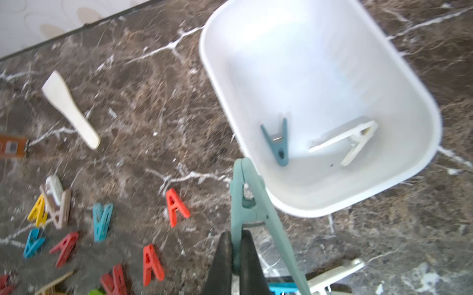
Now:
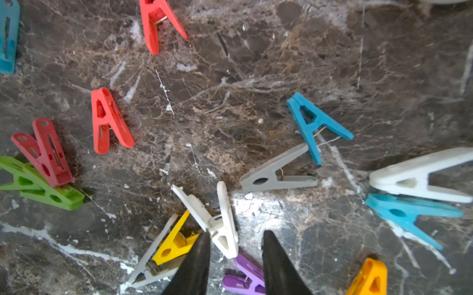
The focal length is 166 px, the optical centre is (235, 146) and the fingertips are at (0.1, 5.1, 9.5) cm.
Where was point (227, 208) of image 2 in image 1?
out of view
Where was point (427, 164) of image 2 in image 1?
[324, 280]
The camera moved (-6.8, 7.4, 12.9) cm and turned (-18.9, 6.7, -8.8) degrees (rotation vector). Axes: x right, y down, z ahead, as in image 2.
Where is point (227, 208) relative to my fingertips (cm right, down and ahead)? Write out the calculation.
Match in image 1: out of view, so can't triangulate
Depth by eye ≈ 13.3 cm
Right of the camera ≈ -0.6 cm
Down from the camera ≈ 4.7 cm
Offset = (right, down, depth) - fingertips = (-0.6, 4.7, 13.3) - (0.1, 5.1, 9.5) = (-0.7, -0.4, 3.8) cm
If I closed now, would that point be between the fingertips? no
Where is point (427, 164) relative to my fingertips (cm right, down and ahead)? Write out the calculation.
Match in image 1: (324, 280)
Lens distortion: small
Corrected for the turn = (324, 280) rotated by (18.9, -6.7, 8.8) degrees = (274, 211)
Disparity in x = 274 - 427 = -153 px
Pixels from centre = 274 - 235 = 39 px
Depth = (focal length · move right - pixels from centre · move ahead) / disparity = (166 · (-6.8) - 39 · 12.9) / (-153) = (-1128.8 - 503.1) / (-153) = -1631.9 / (-153) = 10.7 cm
Right of the camera = (x - centre x) · depth / focal length = (427 - 235) · 10.7 / 166 = 12.4 cm
Down from the camera = (y - centre y) · depth / focal length = (164 - 146) · 10.7 / 166 = 1.2 cm
Offset = (right, down, depth) - fingertips = (12.4, 1.2, 10.7) - (0.1, 5.1, 9.5) = (12.3, -3.9, 1.2) cm
If I closed now, would that point be between the fingertips? no
